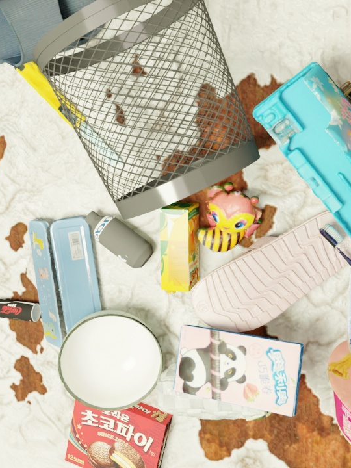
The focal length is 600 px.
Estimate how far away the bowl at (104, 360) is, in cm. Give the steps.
Edges: (58, 360), (163, 360)
True span ≈ 15.7 cm
Span in the image = 163 - 58 = 105 px
Depth = focal length × true span / span in the image = 600 × 15.7 / 105 = 89.7 cm
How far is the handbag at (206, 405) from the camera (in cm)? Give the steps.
Edges: (164, 370), (259, 418)
True span ≈ 14.9 cm
Span in the image = √((259 - 164)² + (418 - 370)²) = 106 px
Depth = focal length × true span / span in the image = 600 × 14.9 / 106 = 84.3 cm
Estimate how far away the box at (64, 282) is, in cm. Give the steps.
Edges: (42, 219), (59, 347)
True span ≈ 20.2 cm
Span in the image = √((59 - 42)² + (347 - 219)²) = 129 px
Depth = focal length × true span / span in the image = 600 × 20.2 / 129 = 94.0 cm
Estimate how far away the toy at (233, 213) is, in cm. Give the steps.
Edges: (228, 182), (228, 250)
True span ≈ 9.3 cm
Span in the image = 250 - 182 = 68 px
Depth = focal length × true span / span in the image = 600 × 9.3 / 68 = 82.1 cm
